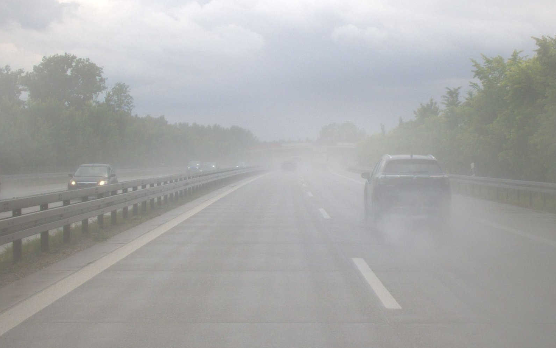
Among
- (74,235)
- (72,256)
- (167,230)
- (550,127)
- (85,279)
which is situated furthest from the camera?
(550,127)

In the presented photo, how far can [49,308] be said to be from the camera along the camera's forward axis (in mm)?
12078

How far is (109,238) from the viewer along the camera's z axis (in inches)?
848

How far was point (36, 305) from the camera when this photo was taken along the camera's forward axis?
1211 centimetres

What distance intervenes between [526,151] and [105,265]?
38.0 m

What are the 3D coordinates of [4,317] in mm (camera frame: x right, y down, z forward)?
(-2489, 1295, 10940)

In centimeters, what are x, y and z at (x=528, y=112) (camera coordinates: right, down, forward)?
(1098, -269, 5255)

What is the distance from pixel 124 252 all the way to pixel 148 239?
2.78 metres

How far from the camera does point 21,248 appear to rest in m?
21.0

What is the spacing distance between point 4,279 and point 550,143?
3396cm

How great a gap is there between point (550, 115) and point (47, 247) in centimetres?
2890

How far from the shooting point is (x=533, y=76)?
52.9m

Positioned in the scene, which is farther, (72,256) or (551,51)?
(551,51)

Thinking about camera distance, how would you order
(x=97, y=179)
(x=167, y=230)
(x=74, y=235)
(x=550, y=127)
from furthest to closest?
1. (x=97, y=179)
2. (x=550, y=127)
3. (x=167, y=230)
4. (x=74, y=235)

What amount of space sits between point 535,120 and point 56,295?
137 feet

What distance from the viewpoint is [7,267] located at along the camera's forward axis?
16.4 m

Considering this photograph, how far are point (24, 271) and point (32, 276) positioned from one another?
0.81 metres

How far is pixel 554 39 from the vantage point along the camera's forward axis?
4625cm

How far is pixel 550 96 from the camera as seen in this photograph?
5259 cm

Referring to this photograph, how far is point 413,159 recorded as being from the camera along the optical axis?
24729 mm

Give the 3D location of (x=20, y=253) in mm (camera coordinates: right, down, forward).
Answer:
(-4123, 1270, 19290)

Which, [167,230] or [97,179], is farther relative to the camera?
[97,179]

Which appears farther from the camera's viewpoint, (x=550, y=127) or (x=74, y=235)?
(x=550, y=127)
